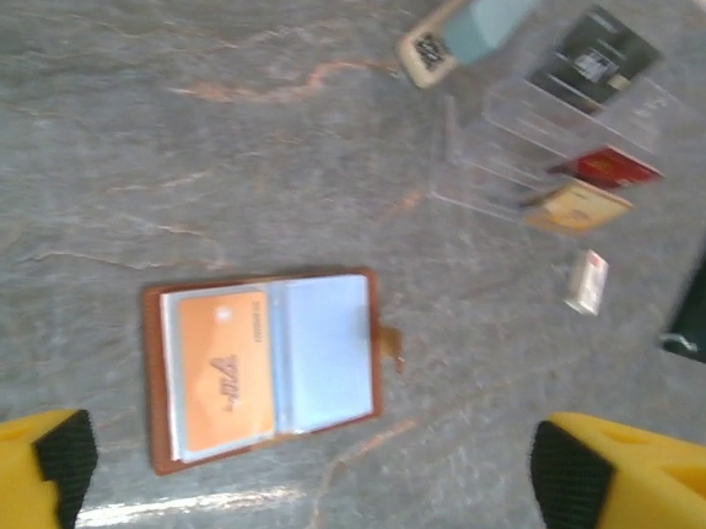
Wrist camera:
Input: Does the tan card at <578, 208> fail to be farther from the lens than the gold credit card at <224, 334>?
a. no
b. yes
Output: a
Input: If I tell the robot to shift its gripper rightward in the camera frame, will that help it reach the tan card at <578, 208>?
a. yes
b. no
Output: a
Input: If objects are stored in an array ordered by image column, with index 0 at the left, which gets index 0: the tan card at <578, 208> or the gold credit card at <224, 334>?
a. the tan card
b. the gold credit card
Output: b
